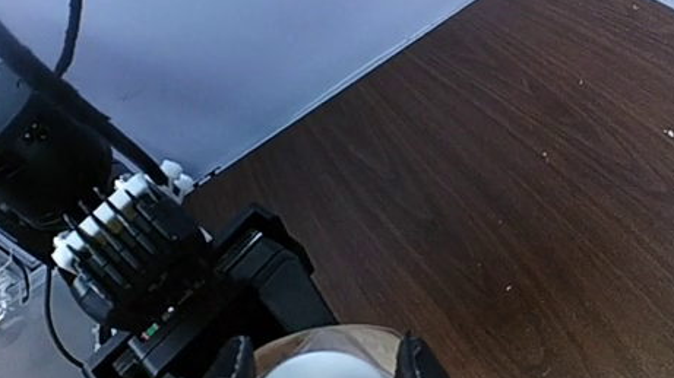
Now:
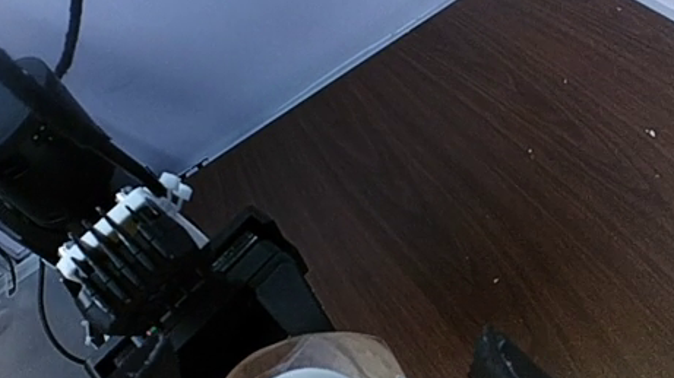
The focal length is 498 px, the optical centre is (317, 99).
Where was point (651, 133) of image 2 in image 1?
[669, 133]
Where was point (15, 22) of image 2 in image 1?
[25, 31]
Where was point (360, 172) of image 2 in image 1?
[371, 179]
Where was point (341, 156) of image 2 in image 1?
[353, 163]
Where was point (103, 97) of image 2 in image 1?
[114, 105]
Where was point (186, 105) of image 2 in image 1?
[198, 113]
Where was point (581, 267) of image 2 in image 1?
[597, 274]
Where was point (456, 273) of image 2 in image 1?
[468, 281]
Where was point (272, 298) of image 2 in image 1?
moved
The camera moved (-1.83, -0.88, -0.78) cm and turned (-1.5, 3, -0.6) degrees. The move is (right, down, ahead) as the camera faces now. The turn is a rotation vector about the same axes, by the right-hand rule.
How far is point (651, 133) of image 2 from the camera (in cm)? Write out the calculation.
Match in image 1: (669, 133)
Lens distortion: too large to triangulate
Estimated depth ≈ 45.2 cm
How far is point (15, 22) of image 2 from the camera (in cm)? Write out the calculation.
Match in image 1: (25, 31)
Lens distortion: too large to triangulate
Estimated depth ≈ 50.1 cm
